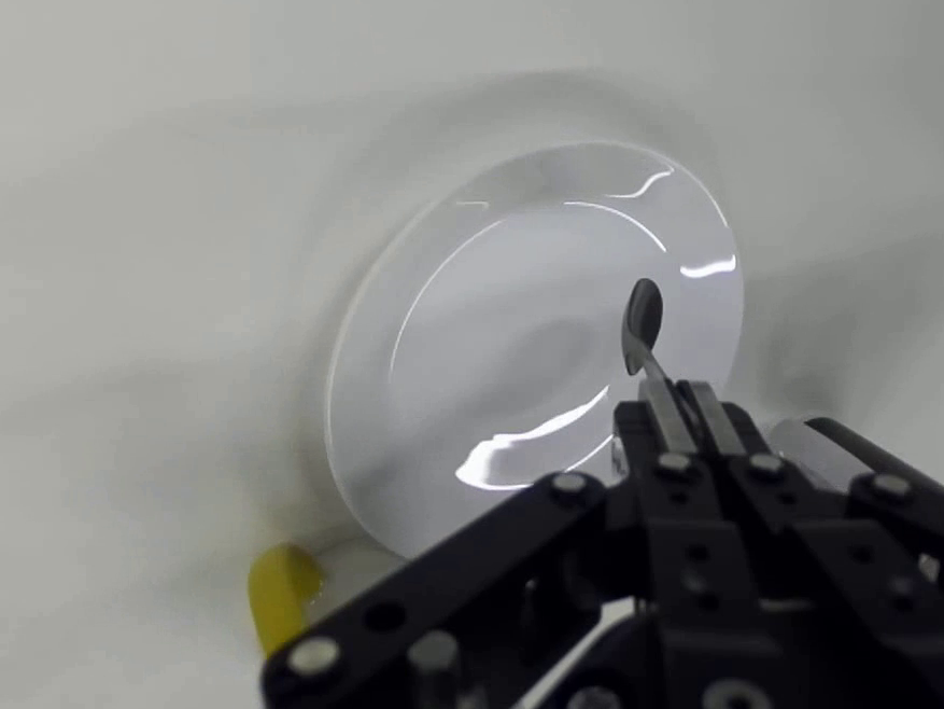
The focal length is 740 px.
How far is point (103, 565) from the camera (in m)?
0.254
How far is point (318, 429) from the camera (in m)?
0.272
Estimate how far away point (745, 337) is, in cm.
36.8
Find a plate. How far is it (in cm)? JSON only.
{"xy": [489, 329], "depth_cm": 28.6}
